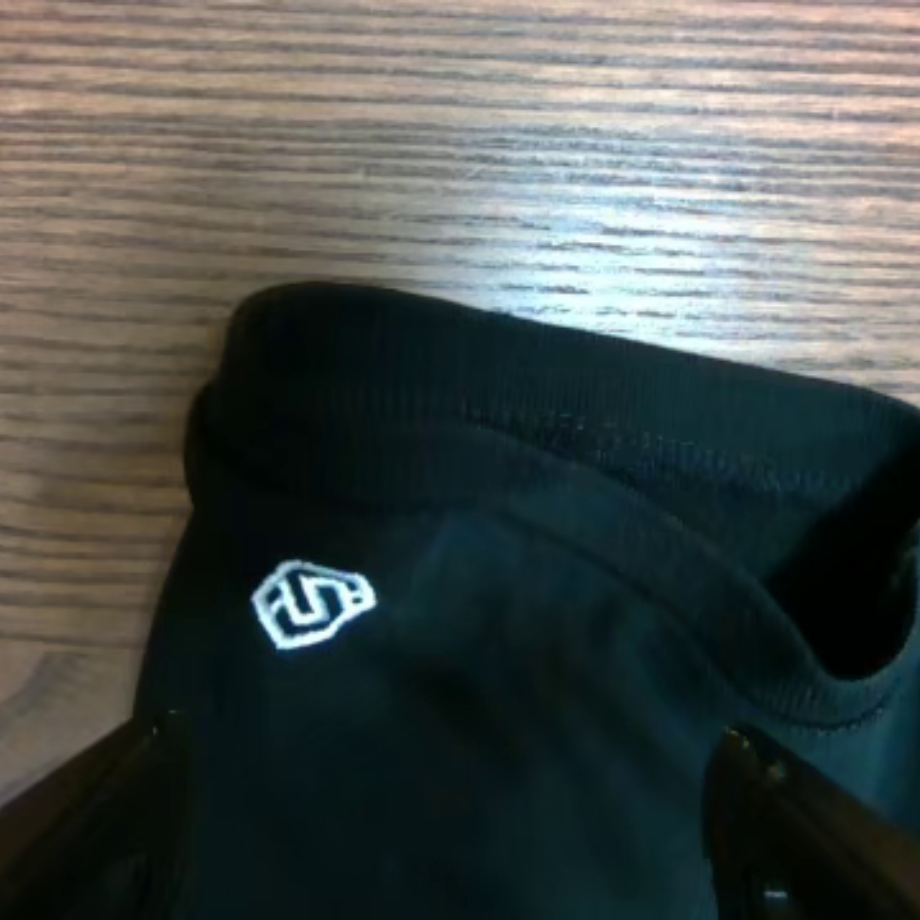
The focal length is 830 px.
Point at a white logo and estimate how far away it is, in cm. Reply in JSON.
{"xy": [313, 599], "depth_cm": 14.0}
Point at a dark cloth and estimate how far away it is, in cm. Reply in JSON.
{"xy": [652, 532], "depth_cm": 14.3}
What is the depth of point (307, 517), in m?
0.14
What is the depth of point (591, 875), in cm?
15.2
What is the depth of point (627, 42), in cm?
14.0
